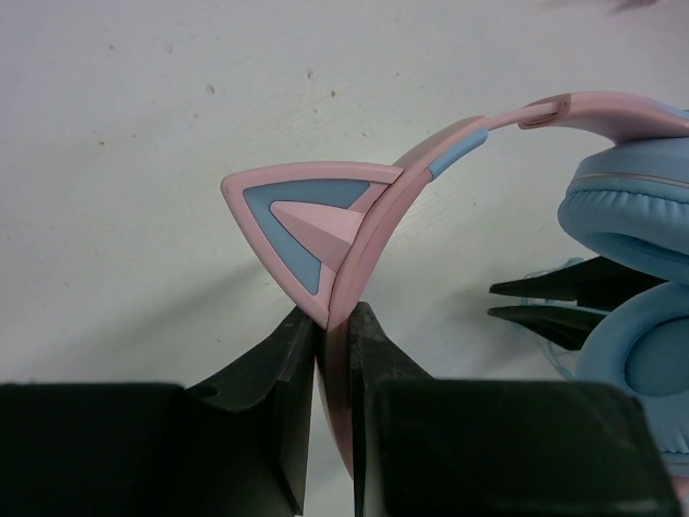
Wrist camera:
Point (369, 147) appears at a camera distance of 398 millimeters.
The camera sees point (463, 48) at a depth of 434 millimeters.
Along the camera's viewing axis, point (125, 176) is 340 millimeters out.
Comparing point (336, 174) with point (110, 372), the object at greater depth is point (110, 372).
